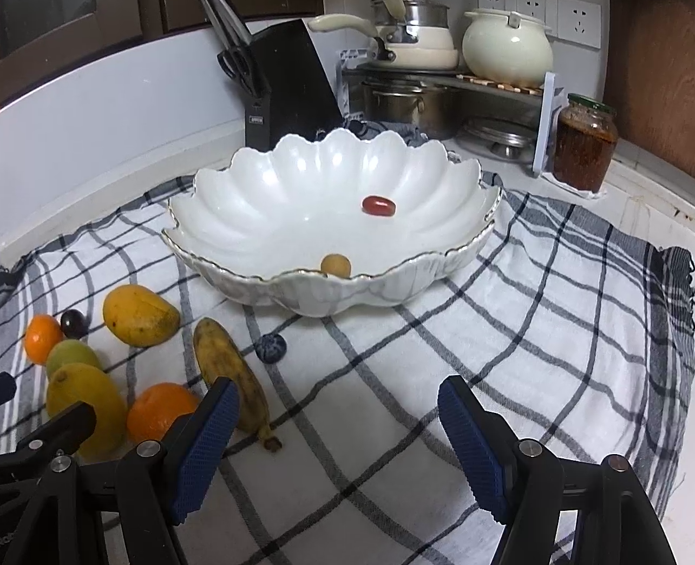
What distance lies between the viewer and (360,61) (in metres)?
0.57

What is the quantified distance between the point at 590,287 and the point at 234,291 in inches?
12.04

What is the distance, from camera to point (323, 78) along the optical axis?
48.5 centimetres

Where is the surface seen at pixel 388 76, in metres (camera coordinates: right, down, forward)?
(0.075, -0.365, 0.508)

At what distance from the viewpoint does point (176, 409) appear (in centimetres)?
15.0

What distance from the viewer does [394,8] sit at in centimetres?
40.2

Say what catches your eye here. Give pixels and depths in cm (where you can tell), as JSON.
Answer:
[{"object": "small yellow fruit", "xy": [336, 264]}, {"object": "red tomato", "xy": [378, 205], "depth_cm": 33.2}]

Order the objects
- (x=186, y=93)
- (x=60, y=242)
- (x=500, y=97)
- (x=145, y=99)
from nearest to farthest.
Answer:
(x=60, y=242)
(x=145, y=99)
(x=186, y=93)
(x=500, y=97)

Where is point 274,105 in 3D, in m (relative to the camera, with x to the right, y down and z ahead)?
(-0.111, -0.274, 0.456)

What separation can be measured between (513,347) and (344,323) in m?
0.12

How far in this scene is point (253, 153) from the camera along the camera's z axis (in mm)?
358

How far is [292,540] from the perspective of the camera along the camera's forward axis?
0.419 feet

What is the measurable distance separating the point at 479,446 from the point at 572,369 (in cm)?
17.3

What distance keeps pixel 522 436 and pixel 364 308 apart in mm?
145

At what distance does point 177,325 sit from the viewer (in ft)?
0.77

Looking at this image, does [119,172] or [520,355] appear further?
[119,172]

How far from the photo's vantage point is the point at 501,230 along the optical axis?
0.32m
